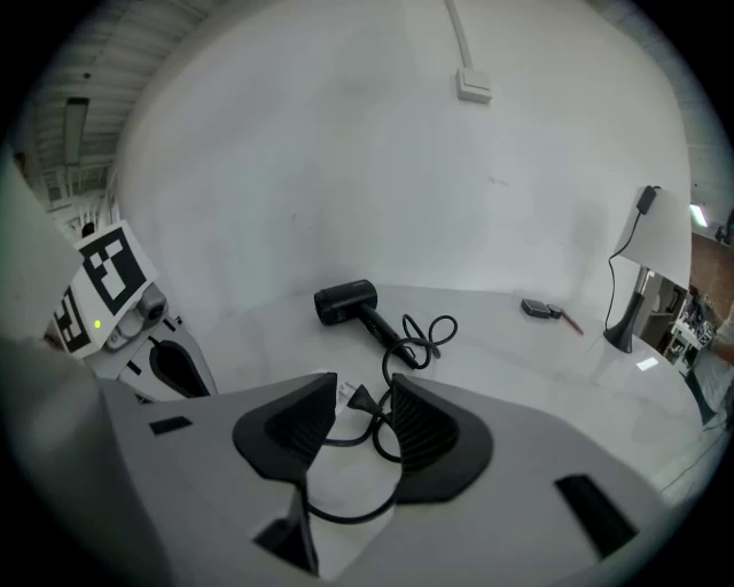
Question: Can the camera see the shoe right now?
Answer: no

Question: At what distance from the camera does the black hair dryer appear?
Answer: around 31.6 centimeters

